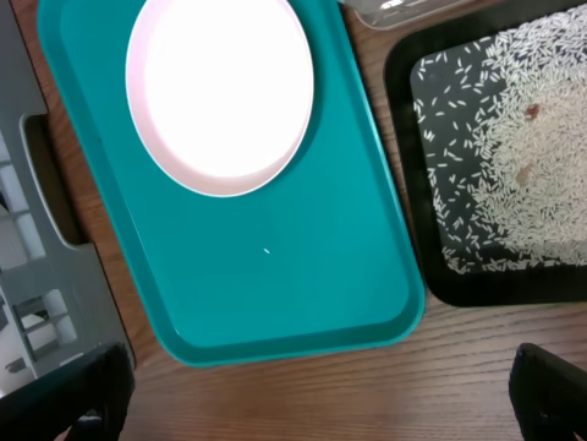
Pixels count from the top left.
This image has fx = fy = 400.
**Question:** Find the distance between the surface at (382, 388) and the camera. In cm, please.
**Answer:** 35.9 cm

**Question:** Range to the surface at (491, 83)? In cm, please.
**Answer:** 26.1 cm

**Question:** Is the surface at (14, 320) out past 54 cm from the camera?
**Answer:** no

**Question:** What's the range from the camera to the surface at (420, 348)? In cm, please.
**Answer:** 33.3 cm

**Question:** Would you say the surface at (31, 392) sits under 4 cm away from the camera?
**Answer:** no

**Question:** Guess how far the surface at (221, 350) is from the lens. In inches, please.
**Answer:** 16.9 in

